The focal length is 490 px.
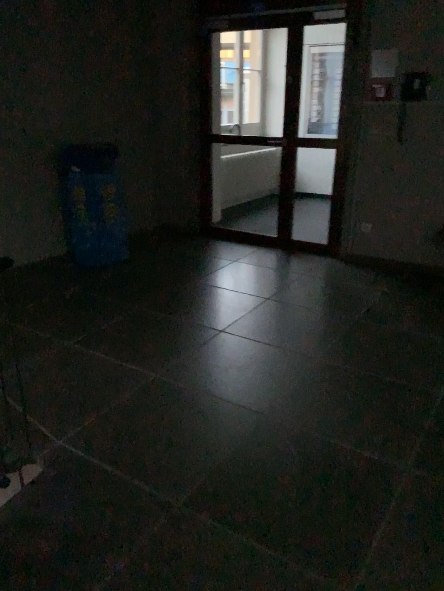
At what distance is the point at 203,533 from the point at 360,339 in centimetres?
179

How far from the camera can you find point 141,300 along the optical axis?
3.79 m

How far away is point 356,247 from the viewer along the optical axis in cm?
470

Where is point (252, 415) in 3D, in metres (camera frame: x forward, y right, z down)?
(2.42, 0.15, 0.62)

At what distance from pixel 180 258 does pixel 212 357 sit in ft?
6.42

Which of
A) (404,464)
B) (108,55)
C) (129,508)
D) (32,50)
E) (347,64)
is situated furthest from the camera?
(108,55)

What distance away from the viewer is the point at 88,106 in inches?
180

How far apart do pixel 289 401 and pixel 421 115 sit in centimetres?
280

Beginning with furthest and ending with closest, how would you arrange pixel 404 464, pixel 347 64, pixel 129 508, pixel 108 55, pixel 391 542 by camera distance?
pixel 108 55 → pixel 347 64 → pixel 404 464 → pixel 129 508 → pixel 391 542

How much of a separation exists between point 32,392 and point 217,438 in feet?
3.52

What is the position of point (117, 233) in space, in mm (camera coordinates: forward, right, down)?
(4484, -936, -508)

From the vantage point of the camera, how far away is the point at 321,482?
199cm

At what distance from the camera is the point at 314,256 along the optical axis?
15.7 feet

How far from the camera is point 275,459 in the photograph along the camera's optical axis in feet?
6.94

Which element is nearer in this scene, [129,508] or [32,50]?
[129,508]

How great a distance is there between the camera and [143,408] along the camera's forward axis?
2.48 m

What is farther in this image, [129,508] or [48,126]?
[48,126]

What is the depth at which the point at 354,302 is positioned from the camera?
3740mm

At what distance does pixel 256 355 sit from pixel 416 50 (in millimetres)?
2804

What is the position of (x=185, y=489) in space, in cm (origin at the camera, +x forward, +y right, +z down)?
(197, -14, 80)

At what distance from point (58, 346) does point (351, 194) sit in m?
2.98

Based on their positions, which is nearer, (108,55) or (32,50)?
(32,50)

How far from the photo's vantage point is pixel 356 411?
8.01 feet
